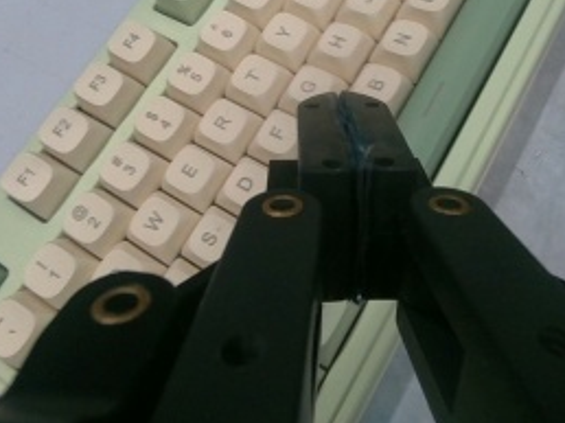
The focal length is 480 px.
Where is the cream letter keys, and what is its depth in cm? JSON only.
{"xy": [255, 84], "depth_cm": 15.7}
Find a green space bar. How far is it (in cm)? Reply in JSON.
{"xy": [469, 55], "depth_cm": 14.9}
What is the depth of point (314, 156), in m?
0.089
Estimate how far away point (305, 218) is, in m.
0.075
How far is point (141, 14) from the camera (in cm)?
18.0
